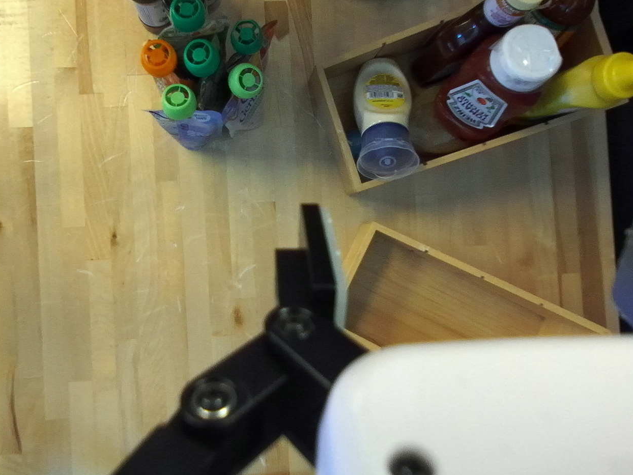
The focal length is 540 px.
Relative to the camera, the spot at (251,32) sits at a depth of 0.484 metres.
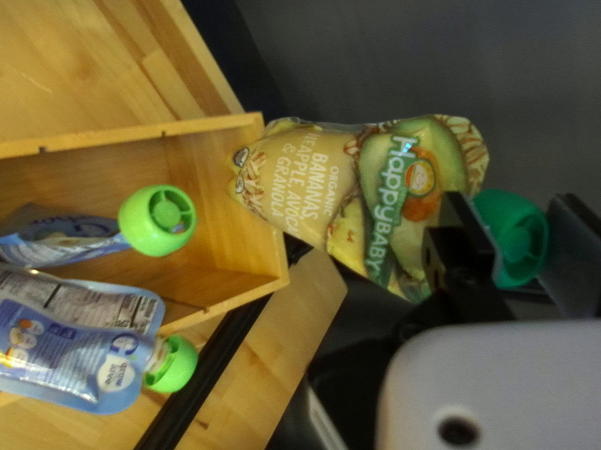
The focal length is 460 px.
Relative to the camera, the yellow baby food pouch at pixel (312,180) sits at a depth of 0.208 metres.
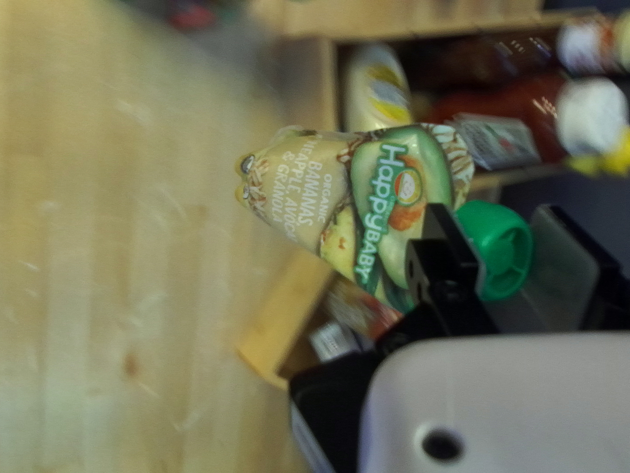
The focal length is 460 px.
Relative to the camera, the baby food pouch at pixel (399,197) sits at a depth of 0.185 metres.
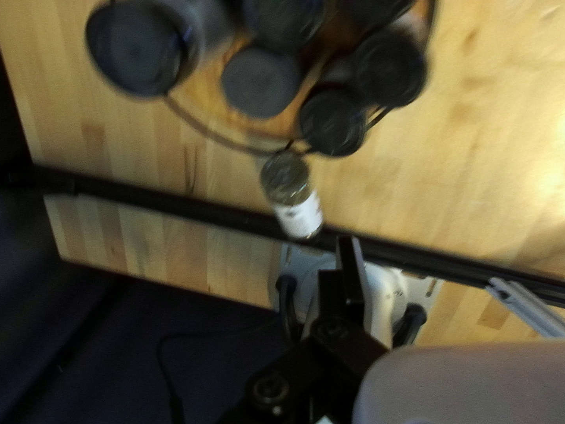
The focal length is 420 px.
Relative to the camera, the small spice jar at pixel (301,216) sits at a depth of 0.378 metres.
